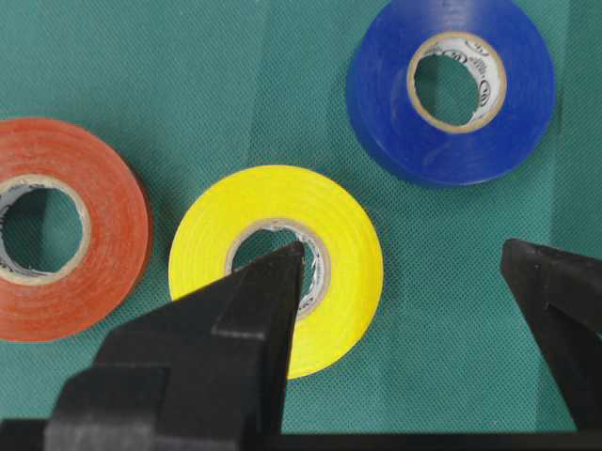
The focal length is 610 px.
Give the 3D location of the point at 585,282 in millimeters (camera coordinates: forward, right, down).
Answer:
(120, 57, 9)

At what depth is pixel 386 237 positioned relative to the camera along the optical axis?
0.236 m

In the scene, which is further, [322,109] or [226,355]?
[322,109]

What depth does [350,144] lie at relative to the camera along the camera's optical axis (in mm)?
235

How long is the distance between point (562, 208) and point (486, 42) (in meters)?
0.073

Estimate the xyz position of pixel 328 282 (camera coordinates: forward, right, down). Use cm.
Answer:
(21.3, 1.1, 1.7)

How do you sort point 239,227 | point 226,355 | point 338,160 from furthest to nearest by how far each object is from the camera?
point 338,160, point 239,227, point 226,355

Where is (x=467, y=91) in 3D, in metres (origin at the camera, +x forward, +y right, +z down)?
(0.239, 0.067, -0.056)

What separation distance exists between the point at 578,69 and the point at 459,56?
0.052 meters

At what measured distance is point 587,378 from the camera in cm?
12.9

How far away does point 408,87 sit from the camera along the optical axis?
8.57 inches

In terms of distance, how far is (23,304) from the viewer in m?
0.202

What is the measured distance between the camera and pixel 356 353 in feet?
0.764

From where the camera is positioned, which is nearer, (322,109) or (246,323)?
(246,323)

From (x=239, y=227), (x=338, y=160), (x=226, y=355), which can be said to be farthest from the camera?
(x=338, y=160)

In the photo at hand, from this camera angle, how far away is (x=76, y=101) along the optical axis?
22.3 centimetres

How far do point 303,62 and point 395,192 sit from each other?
0.061 meters

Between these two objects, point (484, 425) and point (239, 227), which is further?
point (484, 425)

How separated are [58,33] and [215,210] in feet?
0.293

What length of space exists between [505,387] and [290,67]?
15.0 cm

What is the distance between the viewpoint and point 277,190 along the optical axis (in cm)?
21.2

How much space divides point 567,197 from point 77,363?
0.653 feet

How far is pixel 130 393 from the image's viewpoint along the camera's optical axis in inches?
2.94
